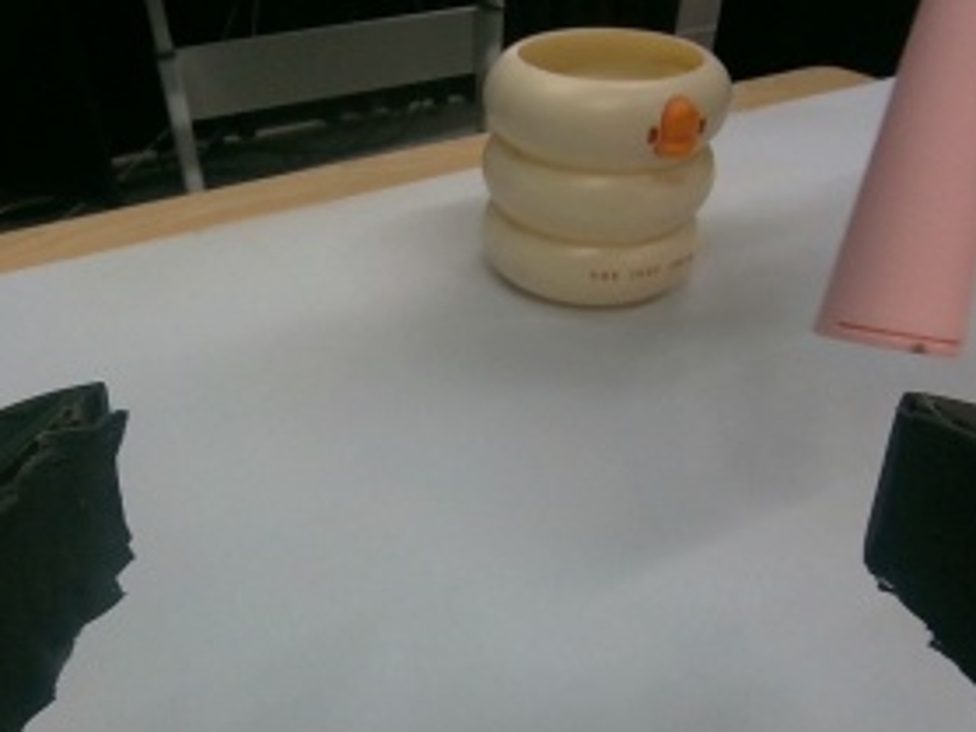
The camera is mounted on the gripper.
Is the width of the cup above 6 in? (Y/N)
=> N
What's the depth to the cup? Round it. Reply in plain English.
=> The camera is 11 in from the cup.
